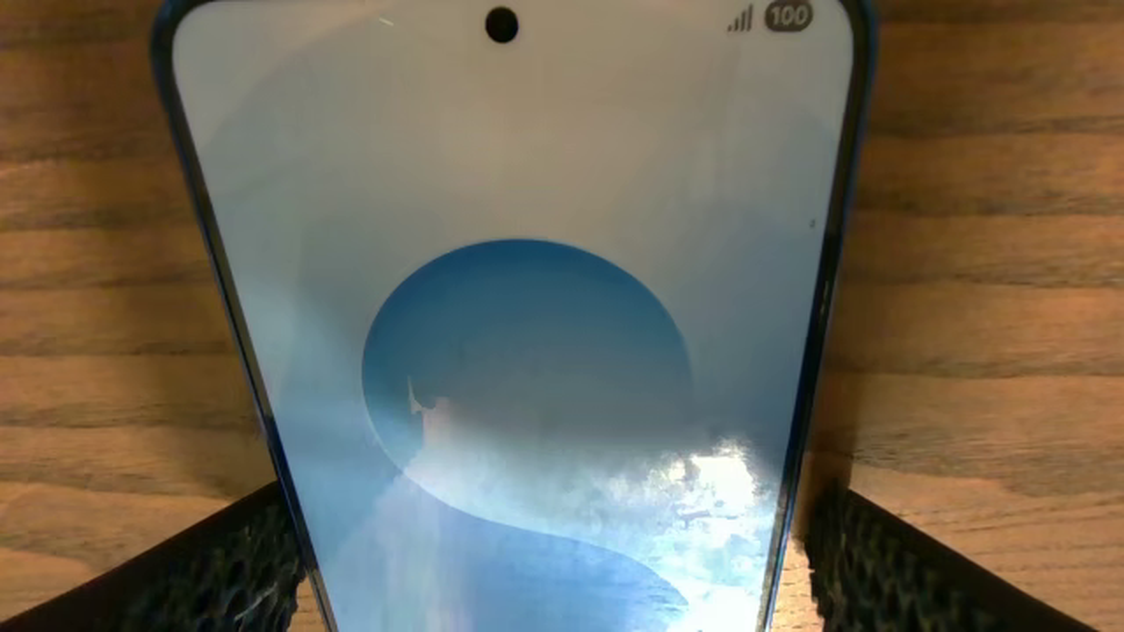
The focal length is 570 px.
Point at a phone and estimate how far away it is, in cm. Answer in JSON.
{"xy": [520, 185], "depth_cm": 6.3}
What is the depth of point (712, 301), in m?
0.069
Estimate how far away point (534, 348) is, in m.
0.072
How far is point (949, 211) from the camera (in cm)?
7.3
